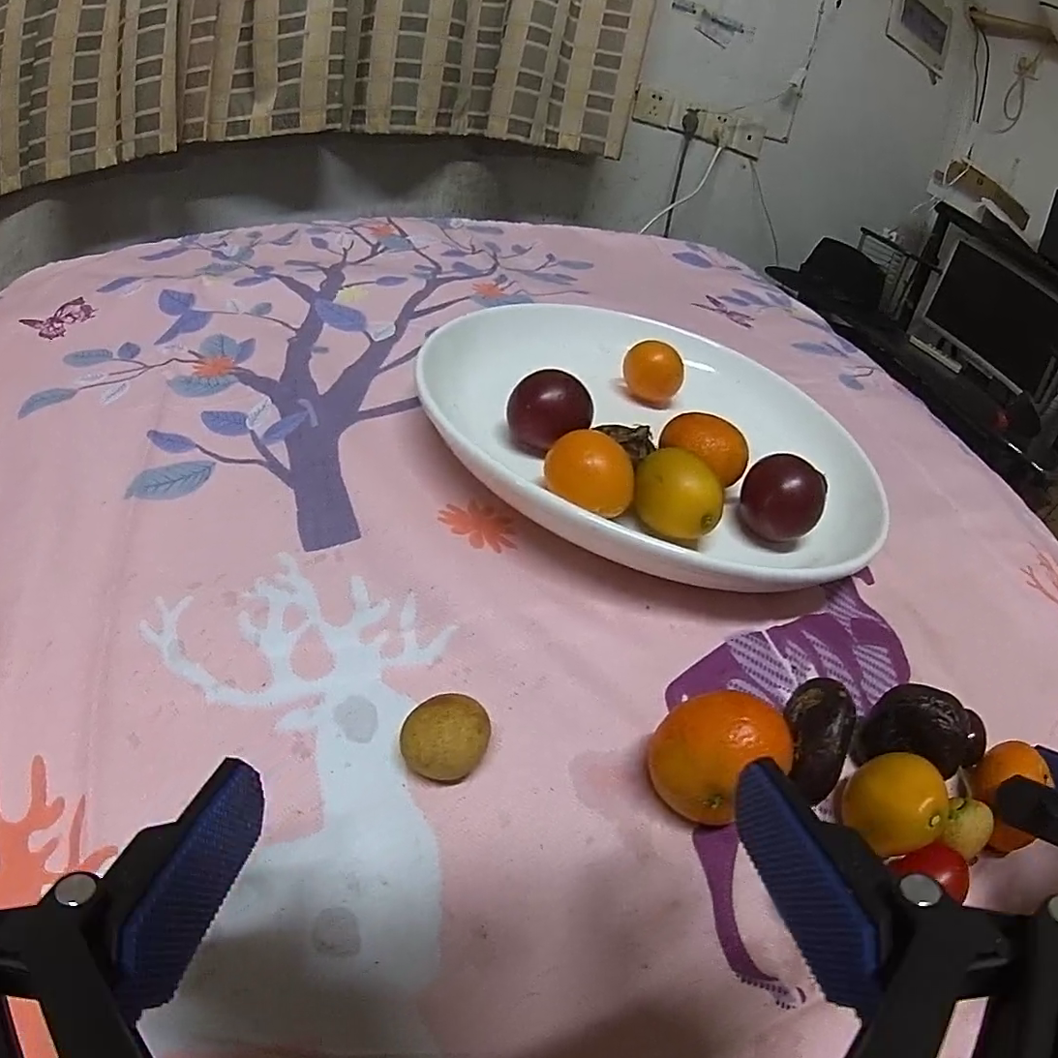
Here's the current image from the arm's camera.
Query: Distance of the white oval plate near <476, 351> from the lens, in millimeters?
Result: 318
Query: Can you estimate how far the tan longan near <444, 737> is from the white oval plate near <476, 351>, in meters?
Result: 0.24
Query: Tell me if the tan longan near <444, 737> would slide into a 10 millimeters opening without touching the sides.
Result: no
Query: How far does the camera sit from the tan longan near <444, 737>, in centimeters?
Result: 16
